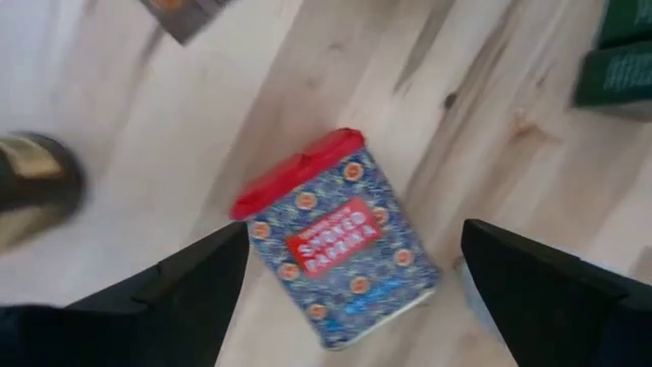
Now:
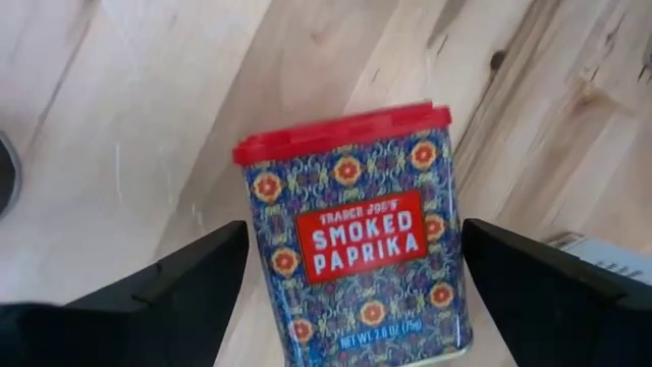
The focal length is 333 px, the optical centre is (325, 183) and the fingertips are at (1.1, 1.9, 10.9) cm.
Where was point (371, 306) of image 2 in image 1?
[357, 281]
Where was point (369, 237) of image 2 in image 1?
[338, 237]
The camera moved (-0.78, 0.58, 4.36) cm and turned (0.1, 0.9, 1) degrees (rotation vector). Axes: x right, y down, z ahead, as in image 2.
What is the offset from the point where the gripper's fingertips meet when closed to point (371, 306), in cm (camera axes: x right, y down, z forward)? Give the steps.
Match in image 1: (357, 281)
Lens distortion: small
With the camera's turn undone = (357, 281) rotated by (-0.1, -0.9, -1) degrees = (353, 281)
Parallax in y = 281 - 306 = -25 px
Pixels from centre = 281 - 183 = 98 px
Depth = (focal length × move down - pixels from centre × move ahead) / parallax = (333 × 0.58 - 98 × 4.36) / (-25) = (193.14 - 427.28) / (-25) = -234.14 / (-25) = 9.4 cm
Right of the camera = (x - centre x) × depth / focal length = (371 - 325) × 9.4 / 333 = 1.3 cm
Down from the camera = (y - centre y) × depth / focal length = (306 - 183) × 9.4 / 333 = 3.5 cm
From the fingertips = (right, down, depth) - fingertips = (1.3, 3.5, 9.4) - (1.1, 1.9, 10.9) = (0.2, 1.6, -1.5) cm
Would the fingertips close on that exact spot? yes
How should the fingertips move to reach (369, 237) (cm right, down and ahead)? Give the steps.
Match in image 1: (338, 237)
Lens distortion: small
With the camera's turn undone = (338, 237) rotated by (-0.1, -0.9, -1) degrees = (334, 237)
Parallax in x = 334 - 369 = -35 px
Pixels from centre = 334 - 325 = 9 px
Depth = (focal length × move right - pixels from centre × move ahead) / parallax = (333 × (-0.78) - 9 × 4.36) / (-35) = (-259.74 - 39.24) / (-35) = -298.98 / (-35) = 8.5 cm
Right of the camera = (x - centre x) × depth / focal length = (369 - 325) × 8.5 / 333 = 1.1 cm
Down from the camera = (y - centre y) × depth / focal length = (237 - 183) × 8.5 / 333 = 1.4 cm
From the fingertips = (right, down, depth) - fingertips = (1.1, 1.4, 8.5) - (1.1, 1.9, 10.9) = (0.0, -0.5, -2.4) cm
Would the fingertips close on that exact spot? maybe
